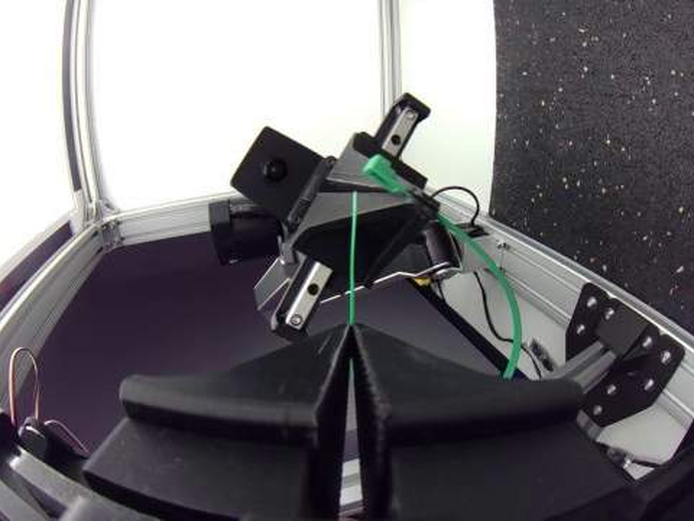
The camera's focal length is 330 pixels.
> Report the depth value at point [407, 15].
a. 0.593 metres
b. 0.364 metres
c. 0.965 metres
a.
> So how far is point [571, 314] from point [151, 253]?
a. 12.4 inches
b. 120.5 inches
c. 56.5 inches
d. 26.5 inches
b.
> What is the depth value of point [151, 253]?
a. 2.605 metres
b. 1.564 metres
a.
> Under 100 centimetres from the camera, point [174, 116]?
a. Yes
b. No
a.
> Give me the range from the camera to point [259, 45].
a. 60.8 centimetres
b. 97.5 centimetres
a.
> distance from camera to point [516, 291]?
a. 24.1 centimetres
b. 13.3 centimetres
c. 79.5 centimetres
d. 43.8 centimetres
d.
